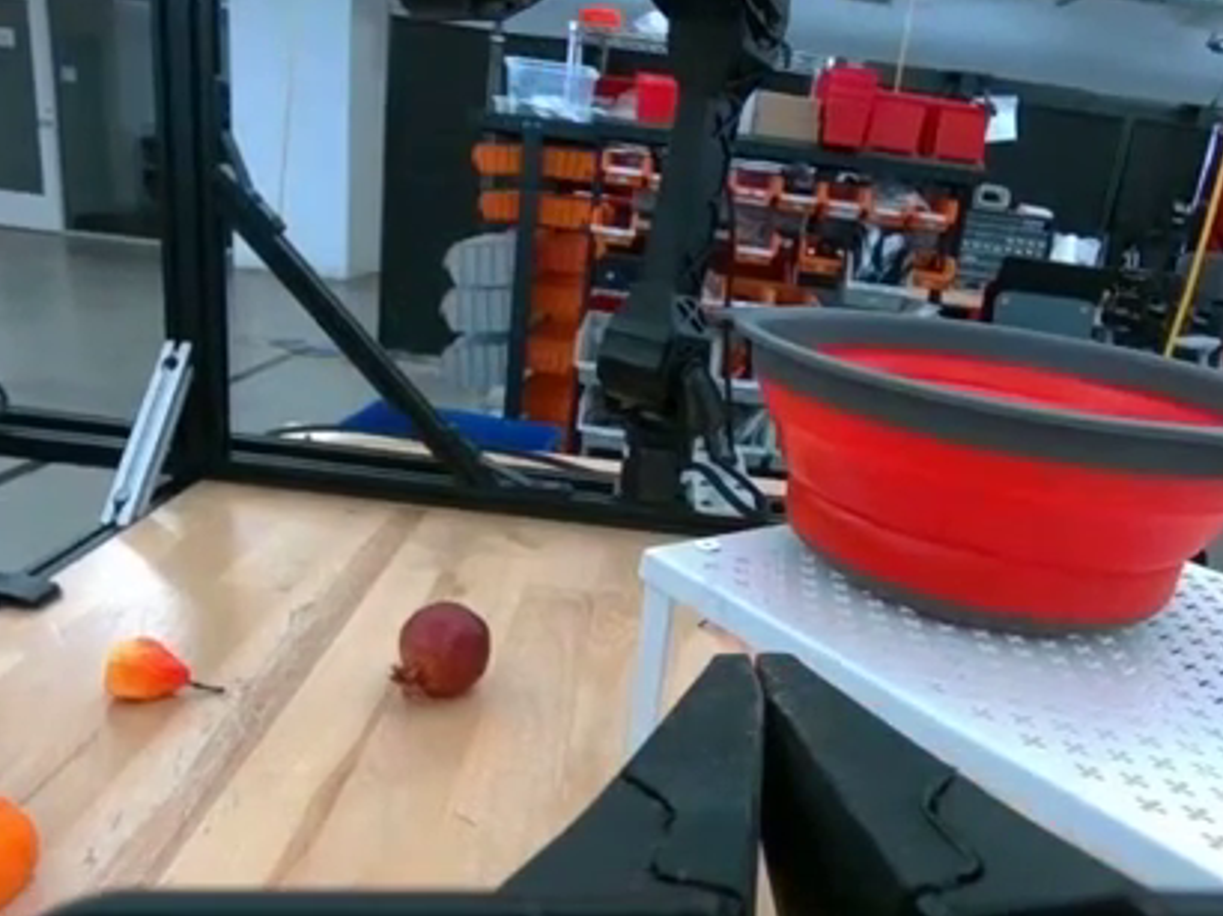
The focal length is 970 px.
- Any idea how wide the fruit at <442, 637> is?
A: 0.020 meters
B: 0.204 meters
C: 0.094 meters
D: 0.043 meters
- D
